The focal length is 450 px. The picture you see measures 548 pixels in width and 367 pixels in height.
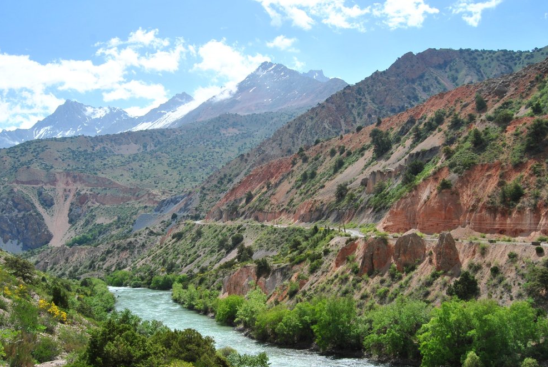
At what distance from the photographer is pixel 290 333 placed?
4412cm

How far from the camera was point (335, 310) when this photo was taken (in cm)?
4076

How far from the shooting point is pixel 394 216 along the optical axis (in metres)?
58.6

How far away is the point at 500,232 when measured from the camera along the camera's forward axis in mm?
43675

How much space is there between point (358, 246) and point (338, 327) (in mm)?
13379

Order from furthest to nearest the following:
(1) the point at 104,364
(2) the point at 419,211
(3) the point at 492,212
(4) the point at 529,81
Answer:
(4) the point at 529,81
(2) the point at 419,211
(3) the point at 492,212
(1) the point at 104,364

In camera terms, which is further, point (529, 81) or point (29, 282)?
point (529, 81)

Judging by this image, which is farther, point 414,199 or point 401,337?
point 414,199

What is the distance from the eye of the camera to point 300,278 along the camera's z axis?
55.3 meters

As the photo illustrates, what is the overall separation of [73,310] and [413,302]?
1064 inches

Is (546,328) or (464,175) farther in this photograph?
(464,175)

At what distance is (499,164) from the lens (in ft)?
162

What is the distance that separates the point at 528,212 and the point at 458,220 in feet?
26.8

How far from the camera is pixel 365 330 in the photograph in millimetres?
38926

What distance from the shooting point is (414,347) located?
3478cm

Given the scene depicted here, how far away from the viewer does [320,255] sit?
5704 cm

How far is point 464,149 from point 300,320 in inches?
1222

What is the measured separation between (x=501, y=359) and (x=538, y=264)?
28.7ft

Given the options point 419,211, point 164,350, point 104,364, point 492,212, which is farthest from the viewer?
point 419,211

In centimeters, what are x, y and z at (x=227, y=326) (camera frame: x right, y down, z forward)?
(-586, 1778, 5606)

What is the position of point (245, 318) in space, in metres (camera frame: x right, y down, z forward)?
(-3.28, 15.41, 51.50)

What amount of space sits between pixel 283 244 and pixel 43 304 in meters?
52.8

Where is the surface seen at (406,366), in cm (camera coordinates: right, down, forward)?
(979, 1360, 3404)
